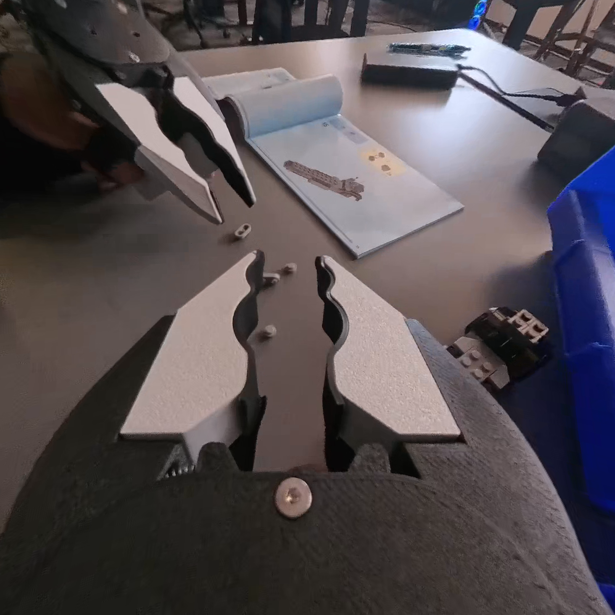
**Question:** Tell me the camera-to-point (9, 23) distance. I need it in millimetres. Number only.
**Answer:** 2526

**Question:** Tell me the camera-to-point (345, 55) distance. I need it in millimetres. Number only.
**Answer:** 477

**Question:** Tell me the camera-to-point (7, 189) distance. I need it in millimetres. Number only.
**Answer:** 261

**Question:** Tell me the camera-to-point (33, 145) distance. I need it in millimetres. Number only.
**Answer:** 230

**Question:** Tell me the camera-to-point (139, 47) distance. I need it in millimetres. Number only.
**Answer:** 186

